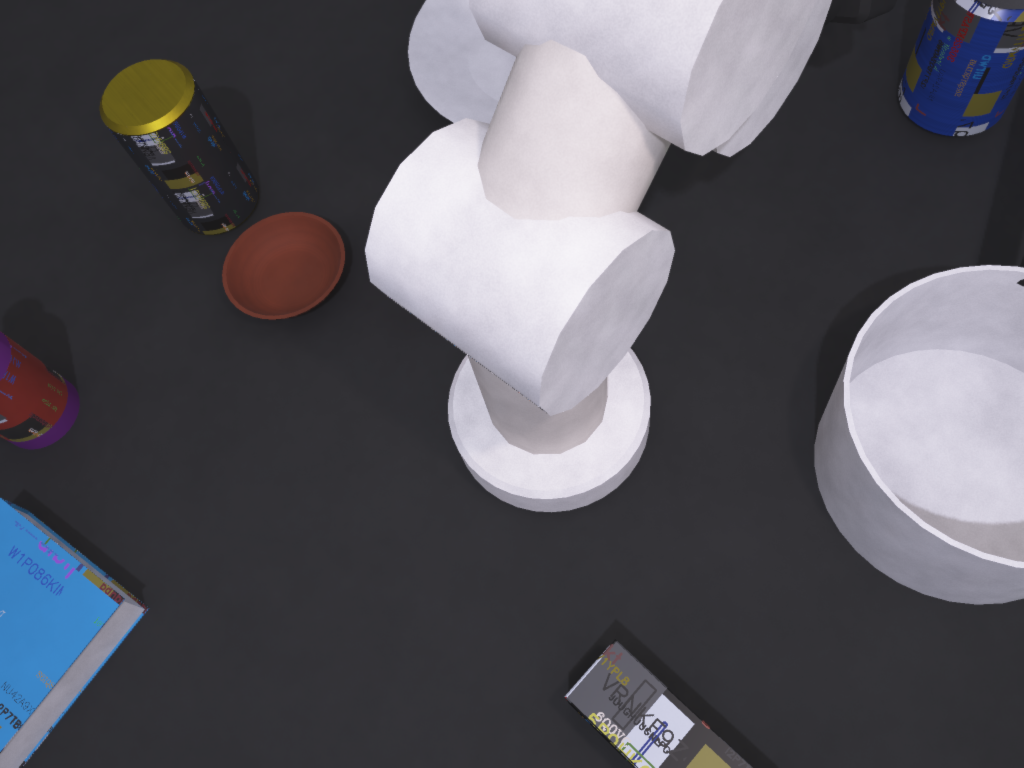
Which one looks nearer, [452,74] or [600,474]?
[600,474]

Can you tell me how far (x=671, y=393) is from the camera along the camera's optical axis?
0.578 meters

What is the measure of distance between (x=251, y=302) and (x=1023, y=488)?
1.709 feet

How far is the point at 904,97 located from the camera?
0.638 m

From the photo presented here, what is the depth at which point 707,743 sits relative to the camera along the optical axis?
1.480 ft

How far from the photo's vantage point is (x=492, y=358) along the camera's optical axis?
15.02 inches

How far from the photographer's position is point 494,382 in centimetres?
45.4

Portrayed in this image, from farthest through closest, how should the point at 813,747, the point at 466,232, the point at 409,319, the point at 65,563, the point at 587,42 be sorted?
the point at 409,319
the point at 65,563
the point at 813,747
the point at 466,232
the point at 587,42

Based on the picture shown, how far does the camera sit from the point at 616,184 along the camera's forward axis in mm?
358

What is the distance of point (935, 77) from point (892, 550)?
0.333m

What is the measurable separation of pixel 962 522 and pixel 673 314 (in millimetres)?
219

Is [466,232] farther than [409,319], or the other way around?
[409,319]

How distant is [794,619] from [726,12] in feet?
1.144

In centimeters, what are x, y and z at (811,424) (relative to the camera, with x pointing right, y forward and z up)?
(19.1, 55.7, -2.6)

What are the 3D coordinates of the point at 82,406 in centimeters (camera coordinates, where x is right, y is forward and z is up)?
(-30.8, 62.8, -1.6)

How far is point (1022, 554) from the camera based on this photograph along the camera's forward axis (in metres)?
0.505

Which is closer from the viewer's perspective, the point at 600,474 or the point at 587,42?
the point at 587,42

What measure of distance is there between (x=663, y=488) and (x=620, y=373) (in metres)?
0.077

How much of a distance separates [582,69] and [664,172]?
0.332 meters

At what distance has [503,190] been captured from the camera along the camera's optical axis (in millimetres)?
365

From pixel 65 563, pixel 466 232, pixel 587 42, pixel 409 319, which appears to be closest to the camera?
pixel 587 42

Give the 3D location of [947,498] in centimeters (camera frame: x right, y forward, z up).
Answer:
(26.0, 52.3, -6.8)

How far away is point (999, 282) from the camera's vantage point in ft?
1.615
